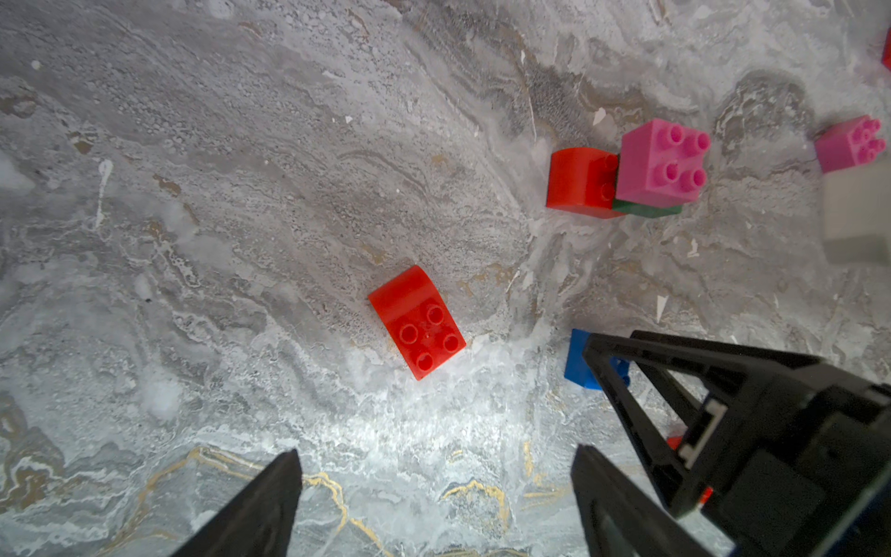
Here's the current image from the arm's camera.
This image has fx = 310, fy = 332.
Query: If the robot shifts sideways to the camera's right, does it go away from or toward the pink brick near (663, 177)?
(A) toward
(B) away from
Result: (A) toward
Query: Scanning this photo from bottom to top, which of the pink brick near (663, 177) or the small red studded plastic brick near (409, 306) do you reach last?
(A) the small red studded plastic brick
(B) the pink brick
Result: (B) the pink brick
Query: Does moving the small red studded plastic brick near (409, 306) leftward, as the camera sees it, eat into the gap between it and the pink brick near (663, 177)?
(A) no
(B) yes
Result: (A) no
